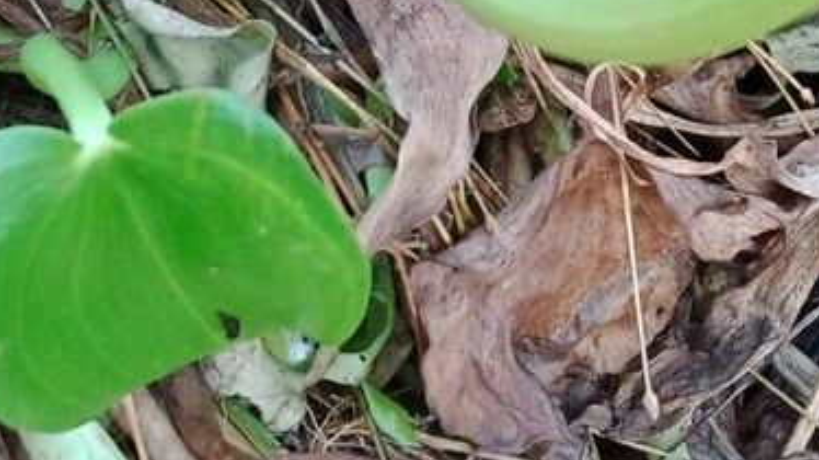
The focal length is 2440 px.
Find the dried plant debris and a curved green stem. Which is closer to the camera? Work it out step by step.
Dried plant debris: pixel (570, 294), depth ≈ 50.5 cm
Curved green stem: pixel (66, 88), depth ≈ 42.5 cm
Depths: 42.5 < 50.5
Closer to the camera: curved green stem
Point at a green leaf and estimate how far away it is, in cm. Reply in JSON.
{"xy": [132, 253], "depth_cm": 40.7}
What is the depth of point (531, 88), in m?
0.500
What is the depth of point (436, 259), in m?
0.495
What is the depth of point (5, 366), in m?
0.402
